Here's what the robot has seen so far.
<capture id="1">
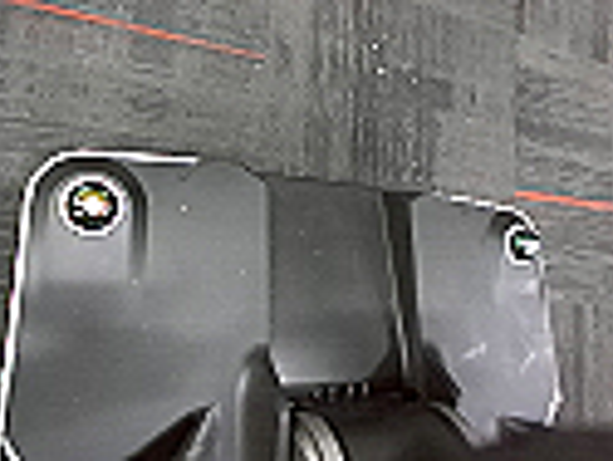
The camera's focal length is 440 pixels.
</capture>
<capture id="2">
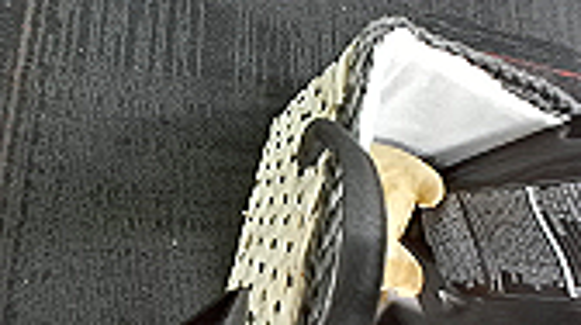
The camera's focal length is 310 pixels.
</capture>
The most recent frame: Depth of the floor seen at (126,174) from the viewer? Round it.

0.28 meters

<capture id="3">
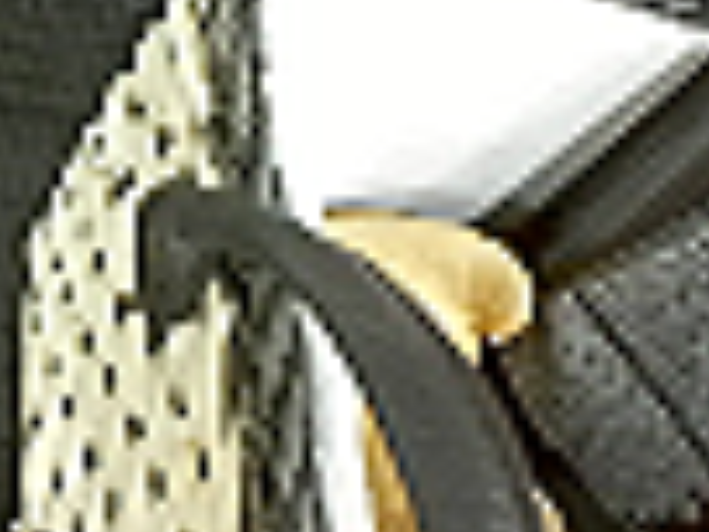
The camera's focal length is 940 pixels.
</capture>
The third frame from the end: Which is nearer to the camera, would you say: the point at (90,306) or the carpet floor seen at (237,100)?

The point at (90,306)

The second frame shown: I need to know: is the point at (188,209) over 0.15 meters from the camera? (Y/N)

Y

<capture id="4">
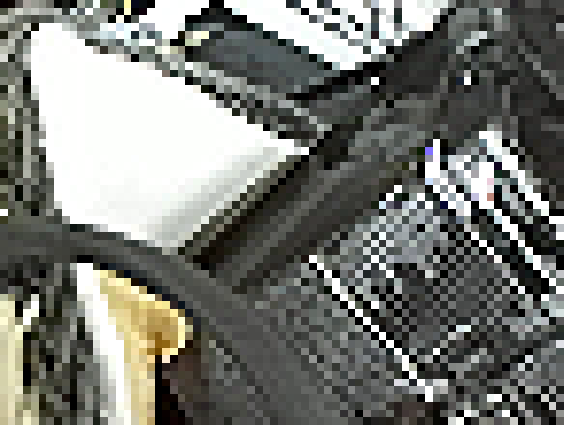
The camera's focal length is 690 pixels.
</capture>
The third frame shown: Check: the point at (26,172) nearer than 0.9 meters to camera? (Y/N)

Y

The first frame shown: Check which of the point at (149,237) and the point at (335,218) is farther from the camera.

The point at (335,218)

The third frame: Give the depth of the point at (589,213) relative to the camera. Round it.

0.29 meters

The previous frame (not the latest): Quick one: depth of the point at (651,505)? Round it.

0.28 meters

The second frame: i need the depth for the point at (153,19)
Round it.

0.31 meters

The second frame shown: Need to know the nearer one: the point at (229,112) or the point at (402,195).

The point at (402,195)

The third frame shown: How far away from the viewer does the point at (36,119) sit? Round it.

0.38 meters

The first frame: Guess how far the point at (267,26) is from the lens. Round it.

0.79 meters

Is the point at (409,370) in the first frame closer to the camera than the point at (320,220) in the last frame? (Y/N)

N

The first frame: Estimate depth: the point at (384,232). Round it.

0.58 meters

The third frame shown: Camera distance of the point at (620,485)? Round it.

0.29 meters

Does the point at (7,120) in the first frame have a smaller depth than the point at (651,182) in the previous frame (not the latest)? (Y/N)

N

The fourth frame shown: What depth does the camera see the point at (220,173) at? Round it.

0.29 meters

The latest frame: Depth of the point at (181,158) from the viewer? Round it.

0.27 meters

